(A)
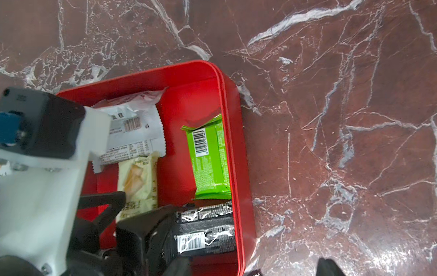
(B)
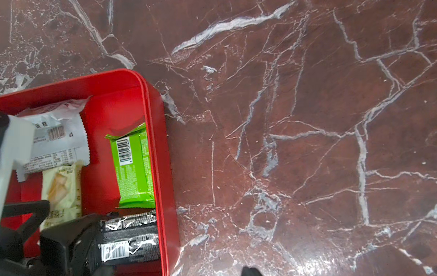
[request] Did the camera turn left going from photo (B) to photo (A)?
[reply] yes
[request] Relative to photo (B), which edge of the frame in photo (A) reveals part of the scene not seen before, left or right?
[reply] left
